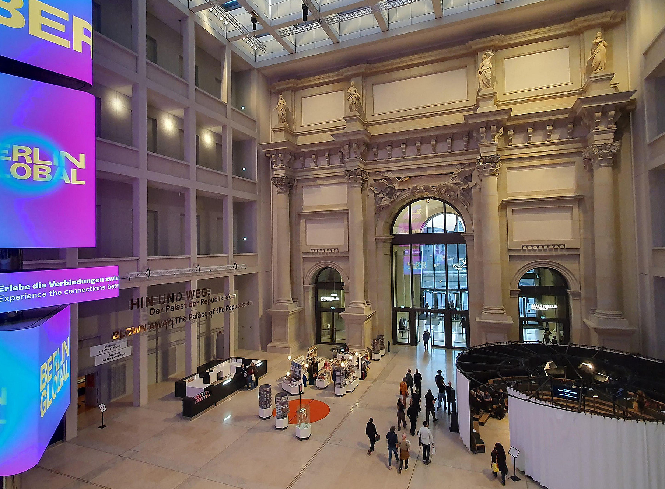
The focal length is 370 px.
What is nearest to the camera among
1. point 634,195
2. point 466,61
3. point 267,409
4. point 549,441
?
point 549,441

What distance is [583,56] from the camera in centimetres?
1640

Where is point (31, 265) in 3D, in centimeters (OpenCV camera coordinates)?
(-857, 61, 1055)

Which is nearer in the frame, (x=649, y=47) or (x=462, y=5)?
(x=649, y=47)

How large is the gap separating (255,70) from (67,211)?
15659 mm

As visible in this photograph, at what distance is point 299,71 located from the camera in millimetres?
21596

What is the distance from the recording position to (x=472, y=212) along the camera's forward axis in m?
18.4

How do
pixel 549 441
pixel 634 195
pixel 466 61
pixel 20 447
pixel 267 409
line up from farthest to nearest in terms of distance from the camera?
1. pixel 466 61
2. pixel 634 195
3. pixel 267 409
4. pixel 549 441
5. pixel 20 447

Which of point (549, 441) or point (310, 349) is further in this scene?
point (310, 349)

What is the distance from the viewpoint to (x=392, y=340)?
2065 cm

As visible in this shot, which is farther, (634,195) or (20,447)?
(634,195)

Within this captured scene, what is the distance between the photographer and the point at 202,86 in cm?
1938

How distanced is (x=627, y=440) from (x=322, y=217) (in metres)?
16.1

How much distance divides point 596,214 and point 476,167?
5374 millimetres

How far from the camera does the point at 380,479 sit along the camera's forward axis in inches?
355

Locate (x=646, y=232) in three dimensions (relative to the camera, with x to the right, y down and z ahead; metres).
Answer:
(12.20, -0.48, 14.27)

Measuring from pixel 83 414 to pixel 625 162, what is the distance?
23474 millimetres

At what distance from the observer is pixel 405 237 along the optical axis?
2057cm

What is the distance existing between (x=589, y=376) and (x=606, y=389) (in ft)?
3.20

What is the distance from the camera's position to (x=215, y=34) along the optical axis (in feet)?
59.2

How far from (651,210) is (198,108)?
62.8 ft

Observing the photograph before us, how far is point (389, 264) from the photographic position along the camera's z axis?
20.5m

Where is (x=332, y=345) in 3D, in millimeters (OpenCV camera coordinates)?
(5, 5796, 21248)
